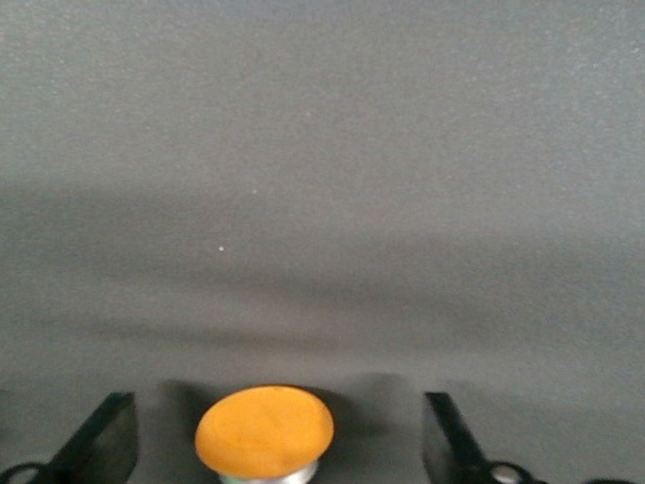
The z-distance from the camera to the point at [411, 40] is 5.8 inches.
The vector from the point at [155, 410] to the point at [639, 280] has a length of 6.2 inches.
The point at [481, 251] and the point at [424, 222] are 0.8 inches apart.
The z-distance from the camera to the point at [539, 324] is 6.4 inches.
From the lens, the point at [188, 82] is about 5.8 inches away.
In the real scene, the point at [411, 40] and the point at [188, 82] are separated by 2.6 inches, point to point.
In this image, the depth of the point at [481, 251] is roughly 6.2 inches.
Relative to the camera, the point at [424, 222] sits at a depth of 6.2 inches.
